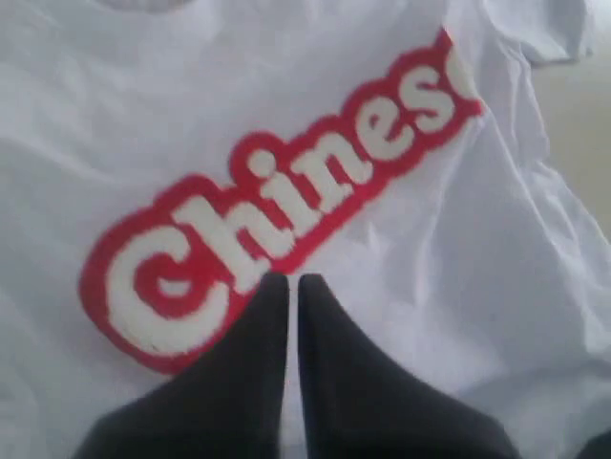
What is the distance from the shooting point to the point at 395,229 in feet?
1.075

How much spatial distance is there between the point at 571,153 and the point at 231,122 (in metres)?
0.332

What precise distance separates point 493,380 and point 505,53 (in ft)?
0.833

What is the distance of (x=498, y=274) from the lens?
363mm

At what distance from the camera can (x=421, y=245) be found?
338 mm

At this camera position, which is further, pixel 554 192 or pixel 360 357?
pixel 554 192

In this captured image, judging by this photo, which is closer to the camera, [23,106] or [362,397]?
[362,397]

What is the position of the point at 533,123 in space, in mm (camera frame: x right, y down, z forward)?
(192, -71, 397)

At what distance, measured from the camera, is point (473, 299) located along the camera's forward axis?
0.355 m

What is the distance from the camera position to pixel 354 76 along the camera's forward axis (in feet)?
1.028

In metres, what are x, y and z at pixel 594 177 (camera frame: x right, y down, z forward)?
(0.276, -0.029, 0.452)

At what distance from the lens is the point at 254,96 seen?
28.3 centimetres

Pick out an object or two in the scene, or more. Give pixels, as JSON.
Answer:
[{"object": "lettering", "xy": [278, 211]}]

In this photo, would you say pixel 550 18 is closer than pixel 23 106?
No

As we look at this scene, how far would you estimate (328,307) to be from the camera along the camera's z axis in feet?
0.340

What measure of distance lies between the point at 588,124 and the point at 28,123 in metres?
0.460

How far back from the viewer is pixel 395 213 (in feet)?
1.074
